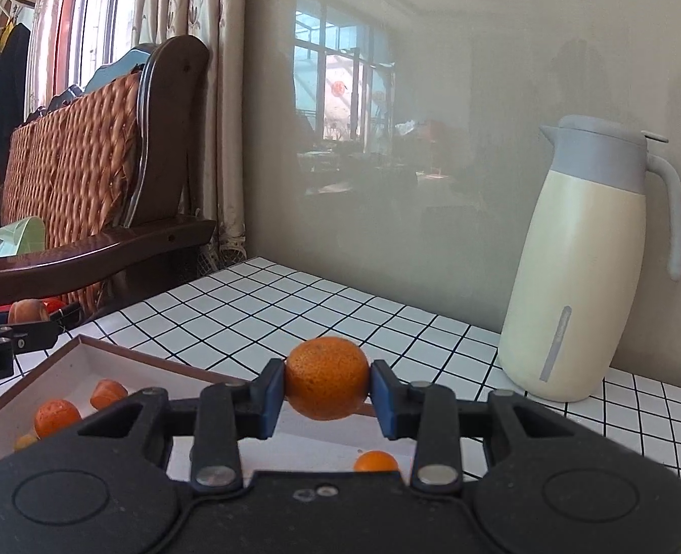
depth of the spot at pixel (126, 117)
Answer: approximately 54 centimetres
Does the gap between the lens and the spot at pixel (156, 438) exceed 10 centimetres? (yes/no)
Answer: no
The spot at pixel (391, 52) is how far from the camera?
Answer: approximately 45 centimetres
